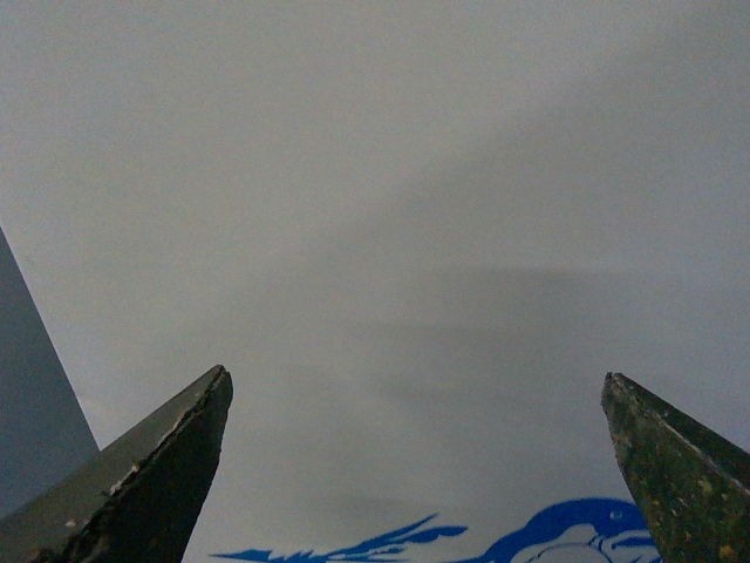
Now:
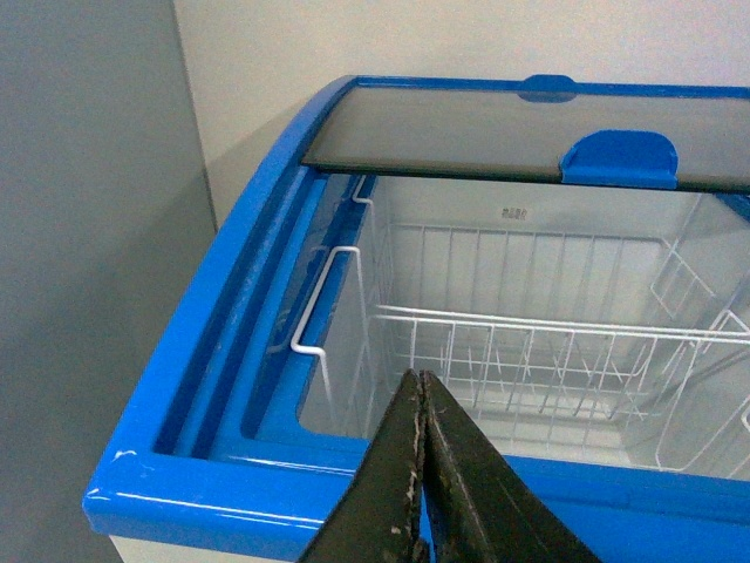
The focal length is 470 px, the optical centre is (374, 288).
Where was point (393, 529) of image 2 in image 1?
on the gripper
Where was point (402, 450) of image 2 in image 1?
on the gripper
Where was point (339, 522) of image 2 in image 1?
on the gripper
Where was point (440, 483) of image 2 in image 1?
on the gripper
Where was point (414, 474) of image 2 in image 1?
on the gripper
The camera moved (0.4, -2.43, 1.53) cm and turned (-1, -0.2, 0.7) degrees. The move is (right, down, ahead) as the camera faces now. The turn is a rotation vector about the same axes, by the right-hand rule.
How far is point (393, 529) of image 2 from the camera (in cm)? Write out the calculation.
In image 1: it moves with the camera, so can't triangulate
Estimated depth: about 6.0 cm
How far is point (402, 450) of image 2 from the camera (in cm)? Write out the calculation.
In image 1: it moves with the camera, so can't triangulate
Estimated depth: about 7.3 cm
